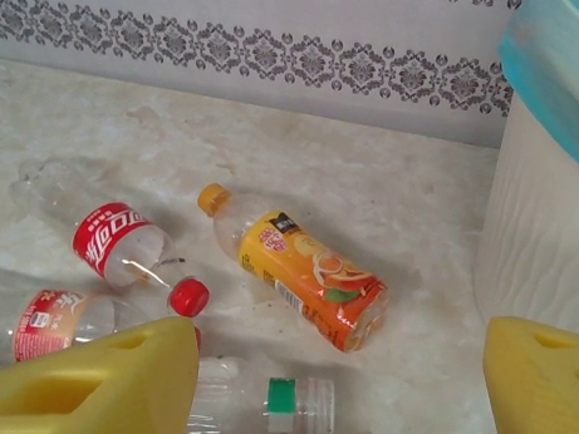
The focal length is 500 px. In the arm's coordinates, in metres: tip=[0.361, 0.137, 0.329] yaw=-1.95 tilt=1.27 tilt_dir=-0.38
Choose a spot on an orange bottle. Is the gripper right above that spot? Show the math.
Orange bottle: at (340, 296)
Spot straight below the gripper: below the image
Offset right in the image ≈ -0.001 m
Offset up in the image ≈ 0.162 m
Image right, in the arm's axes = (cos(yaw), sin(yaw)) = (cos(-1.95), sin(-1.95)) = (-0.370, -0.929)
Image up, in the arm's axes = (-sin(yaw), cos(yaw)) = (0.929, -0.370)
Move = offset right × image right + offset up × image up = -0.001 × (-0.370, -0.929) + 0.162 × (0.929, -0.370) = (0.151, -0.059) m
New position = tip + move = (0.361, 0.137) + (0.151, -0.059) = (0.512, 0.078) m
Length of the move = √(0.151² + (-0.059)²) = 0.162 m
Lined up (within 0.02 m)? 0.162 ≥ 0.02, so no
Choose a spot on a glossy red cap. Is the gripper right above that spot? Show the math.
Glossy red cap: at (190, 296)
Spot straight below the gripper: below the image
Offset right in the image ≈ -0.123 m
Offset up in the image ≈ 0.172 m
Image right, in the arm's axes = (cos(yaw), sin(yaw)) = (cos(-1.95), sin(-1.95)) = (-0.370, -0.929)
Image up, in the arm's axes = (-sin(yaw), cos(yaw)) = (0.929, -0.370)
Move = offset right × image right + offset up × image up = -0.123 × (-0.370, -0.929) + 0.172 × (0.929, -0.370) = (0.205, 0.051) m
New position = tip + move = (0.361, 0.137) + (0.205, 0.051) = (0.566, 0.188) m
Length of the move = √(0.205² + 0.051²) = 0.211 m
Lined up (within 0.02 m)? 0.211 ≥ 0.02, so no
